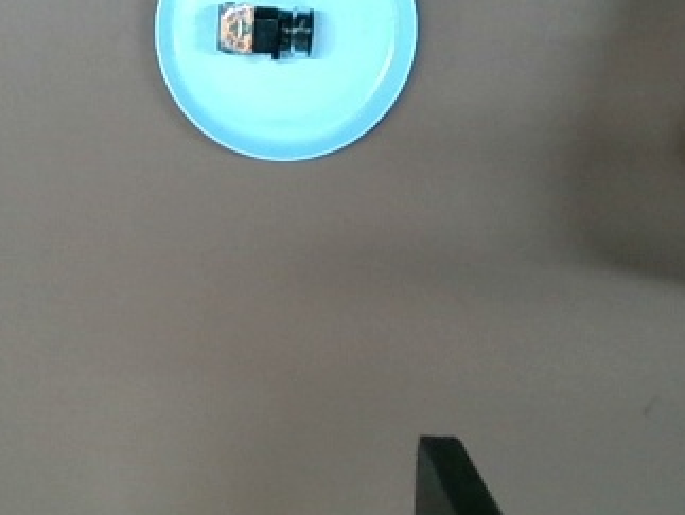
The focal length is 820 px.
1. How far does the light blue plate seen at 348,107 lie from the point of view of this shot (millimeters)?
601 millimeters
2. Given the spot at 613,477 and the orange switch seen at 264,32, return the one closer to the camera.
the orange switch seen at 264,32
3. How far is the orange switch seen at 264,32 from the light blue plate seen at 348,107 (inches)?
3.4 inches
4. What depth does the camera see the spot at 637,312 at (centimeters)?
67.9 centimeters
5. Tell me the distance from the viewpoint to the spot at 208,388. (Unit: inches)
26.0 inches
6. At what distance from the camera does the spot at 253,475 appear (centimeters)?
68.7 centimeters
